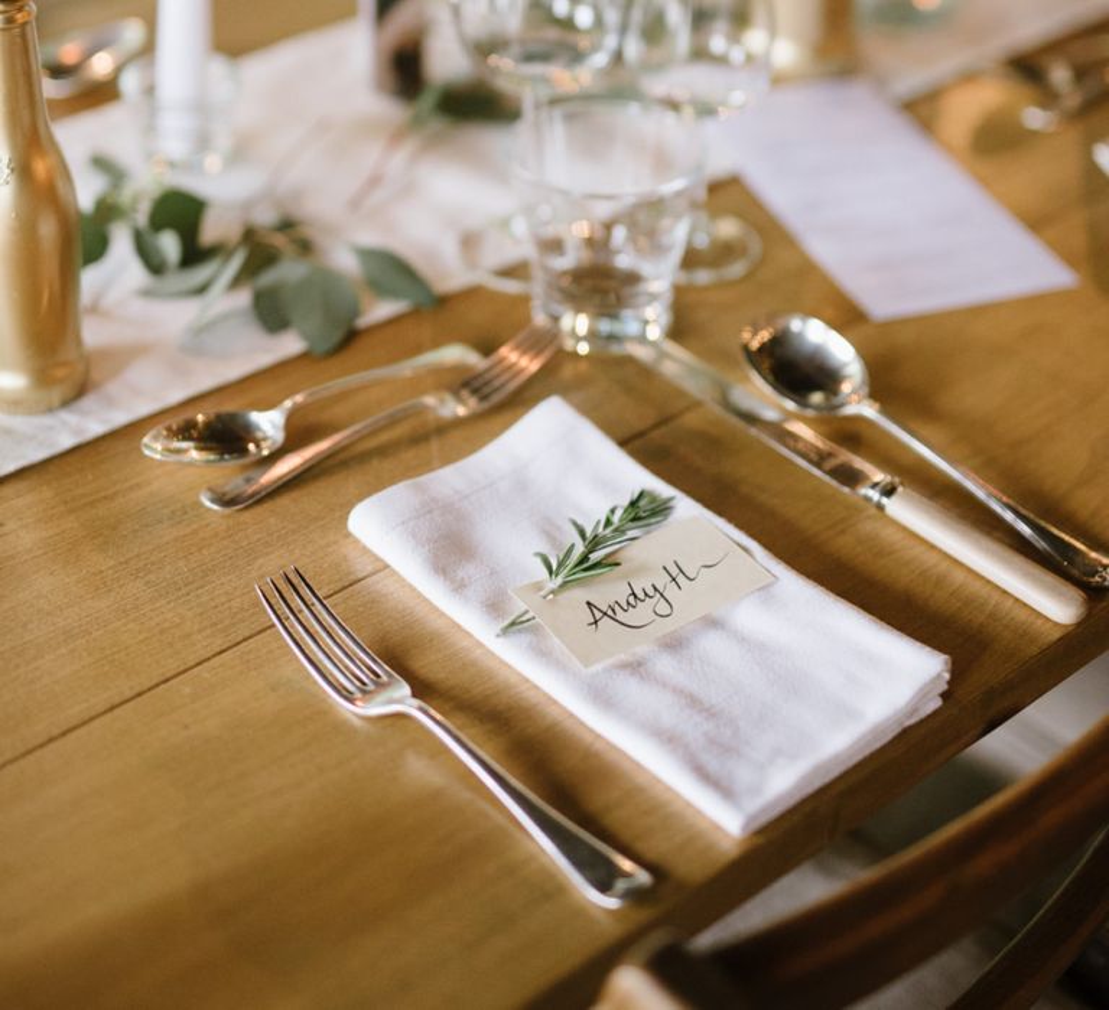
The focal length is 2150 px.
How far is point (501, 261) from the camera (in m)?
0.98
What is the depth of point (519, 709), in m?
0.73
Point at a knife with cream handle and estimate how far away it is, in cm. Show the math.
Position in the image: (868, 484)
Endpoints: (630, 341), (1080, 613)
Span in the image = √((1080 − 630)² + (613 − 341)²) = 526 px
Actual span ≈ 20.2 cm
Distance from the camera = focal length × actual span ÷ span in the image = 2150 × 20.2 ÷ 526 = 82.6 cm
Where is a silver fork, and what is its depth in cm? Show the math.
Position in the image: (396, 697)
Endpoints: (254, 585), (630, 896)
Span in the image = √((630 − 254)² + (896 − 585)²) = 488 px
Actual span ≈ 16.5 cm
Distance from the camera = focal length × actual span ÷ span in the image = 2150 × 16.5 ÷ 488 = 72.7 cm
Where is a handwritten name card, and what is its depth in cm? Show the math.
Position in the image: (649, 592)
Endpoints: (545, 626), (747, 554)
Span in the image = √((747 − 545)² + (626 − 554)²) = 214 px
Actual span ≈ 7.6 cm
Distance from the camera = focal length × actual span ÷ span in the image = 2150 × 7.6 ÷ 214 = 76.4 cm
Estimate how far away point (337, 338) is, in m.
0.91
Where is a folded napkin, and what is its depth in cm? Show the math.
Position in the image: (683, 683)
Endpoints: (402, 484), (874, 748)
Span in the image = √((874 − 402)² + (748 − 484)²) = 541 px
Actual span ≈ 18.7 cm
Distance from the camera = focal length × actual span ÷ span in the image = 2150 × 18.7 ÷ 541 = 74.3 cm
